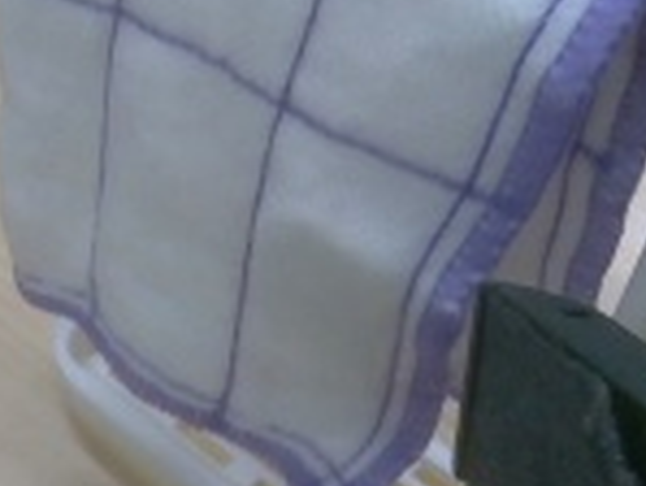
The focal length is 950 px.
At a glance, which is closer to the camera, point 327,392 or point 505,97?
point 505,97

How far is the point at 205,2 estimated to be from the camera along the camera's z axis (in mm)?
171

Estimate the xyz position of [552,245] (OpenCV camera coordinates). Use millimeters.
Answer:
(42, 1, 195)

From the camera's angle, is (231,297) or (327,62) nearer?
(327,62)

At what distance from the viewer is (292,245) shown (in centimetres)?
17.8

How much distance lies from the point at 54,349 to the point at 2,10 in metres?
0.159

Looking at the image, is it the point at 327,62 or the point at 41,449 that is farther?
the point at 41,449

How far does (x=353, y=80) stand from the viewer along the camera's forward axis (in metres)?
0.159

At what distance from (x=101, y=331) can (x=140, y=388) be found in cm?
1.7

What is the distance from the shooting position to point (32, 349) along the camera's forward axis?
0.326 meters

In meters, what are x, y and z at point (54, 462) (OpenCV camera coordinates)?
(-0.087, 0.071, 0.294)

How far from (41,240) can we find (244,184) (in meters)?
0.073

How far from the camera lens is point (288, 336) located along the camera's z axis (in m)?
0.192

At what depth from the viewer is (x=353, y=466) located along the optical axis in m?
0.201

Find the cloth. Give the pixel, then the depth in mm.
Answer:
(266, 128), 172 mm

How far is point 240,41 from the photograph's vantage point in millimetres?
170

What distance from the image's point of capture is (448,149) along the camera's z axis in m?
0.155
